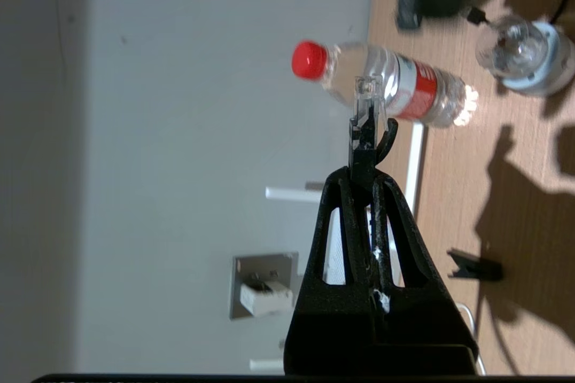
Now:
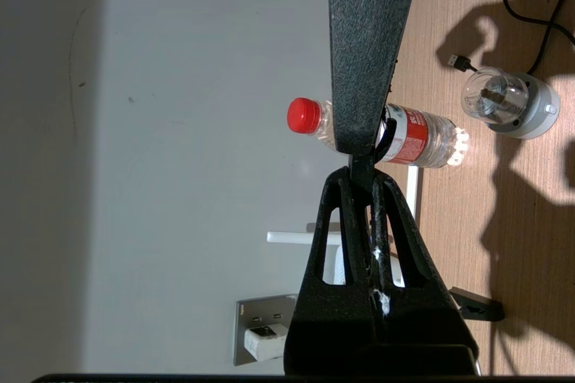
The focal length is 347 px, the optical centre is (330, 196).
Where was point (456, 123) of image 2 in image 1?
[465, 80]
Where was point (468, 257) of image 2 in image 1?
[469, 219]
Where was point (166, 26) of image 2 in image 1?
out of view
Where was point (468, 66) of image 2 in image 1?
[482, 19]
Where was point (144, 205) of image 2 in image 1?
[139, 154]
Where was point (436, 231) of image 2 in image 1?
[438, 193]
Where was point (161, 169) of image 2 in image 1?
[156, 117]
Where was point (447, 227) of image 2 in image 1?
[449, 189]
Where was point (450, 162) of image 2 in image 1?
[456, 122]
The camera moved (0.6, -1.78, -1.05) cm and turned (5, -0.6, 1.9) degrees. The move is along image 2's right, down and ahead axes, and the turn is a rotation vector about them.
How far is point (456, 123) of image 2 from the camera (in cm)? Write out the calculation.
In image 1: (465, 80)
Lens distortion: small
Corrected for the turn = (465, 80) rotated by (-5, 0.6, -1.9) degrees = (462, 108)
Shift in y = 108 - 123 = -15 px
Pixels from centre = 108 - 196 = -88 px
Depth = (focal length · move down - pixels from centre · move ahead) / shift = (347 · (-1.78) - (-88) · (-1.05)) / (-15) = (-617.66 - 92.4) / (-15) = -710.06 / (-15) = 47.3 cm
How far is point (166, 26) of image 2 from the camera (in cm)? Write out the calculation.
In image 1: out of view, so can't triangulate
Estimated depth ≈ 43.4 cm
